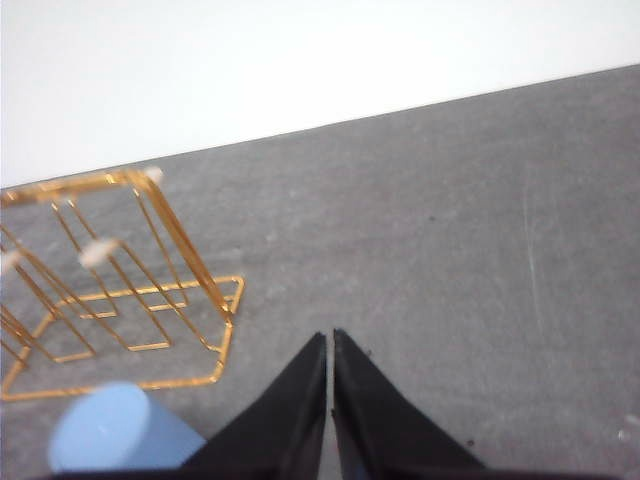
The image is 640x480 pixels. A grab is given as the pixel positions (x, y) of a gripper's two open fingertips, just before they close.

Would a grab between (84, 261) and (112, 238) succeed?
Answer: No

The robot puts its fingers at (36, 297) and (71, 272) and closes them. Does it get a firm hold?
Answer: Yes

